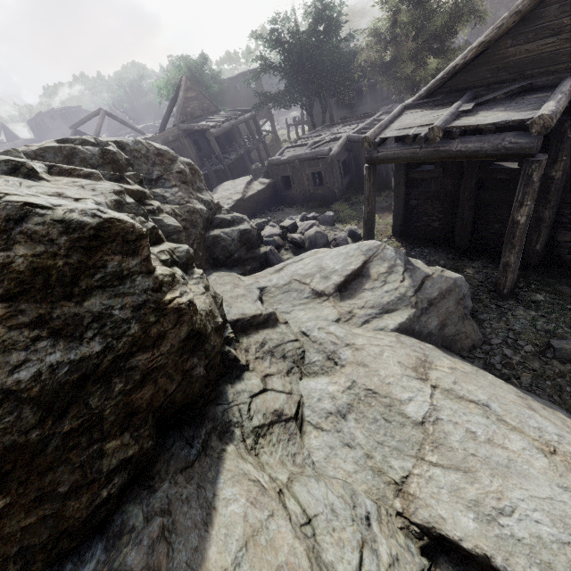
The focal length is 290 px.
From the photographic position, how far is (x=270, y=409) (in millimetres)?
4754

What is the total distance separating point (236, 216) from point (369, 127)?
12.8 metres

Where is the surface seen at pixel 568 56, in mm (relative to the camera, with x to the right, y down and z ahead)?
(6825, -5514, 6879)

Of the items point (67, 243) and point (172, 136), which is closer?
point (67, 243)

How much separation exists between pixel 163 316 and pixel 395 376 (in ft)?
13.5

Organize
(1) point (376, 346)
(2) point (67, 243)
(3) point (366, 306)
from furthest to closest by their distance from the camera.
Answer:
1. (3) point (366, 306)
2. (1) point (376, 346)
3. (2) point (67, 243)

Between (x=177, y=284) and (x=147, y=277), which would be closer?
(x=147, y=277)

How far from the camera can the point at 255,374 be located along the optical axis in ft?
17.6

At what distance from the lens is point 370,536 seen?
10.8ft

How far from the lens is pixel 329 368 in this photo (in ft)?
19.0

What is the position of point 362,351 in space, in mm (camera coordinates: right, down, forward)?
(1565, 1330, 5789)

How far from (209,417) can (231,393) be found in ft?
1.80

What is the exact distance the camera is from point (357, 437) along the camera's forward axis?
4523mm

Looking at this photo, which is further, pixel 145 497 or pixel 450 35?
pixel 450 35

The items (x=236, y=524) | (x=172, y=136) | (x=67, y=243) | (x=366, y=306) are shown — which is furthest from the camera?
(x=172, y=136)

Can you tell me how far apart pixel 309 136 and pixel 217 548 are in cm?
2282

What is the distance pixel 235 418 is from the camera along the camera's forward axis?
4387mm

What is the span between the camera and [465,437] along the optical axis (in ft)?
13.8

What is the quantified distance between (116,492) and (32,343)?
5.85ft

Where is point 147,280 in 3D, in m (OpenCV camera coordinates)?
(-1.58, -0.06, 3.28)

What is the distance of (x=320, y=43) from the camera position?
27531 millimetres

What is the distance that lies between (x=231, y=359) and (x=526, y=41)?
1049cm

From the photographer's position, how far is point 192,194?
9562 mm
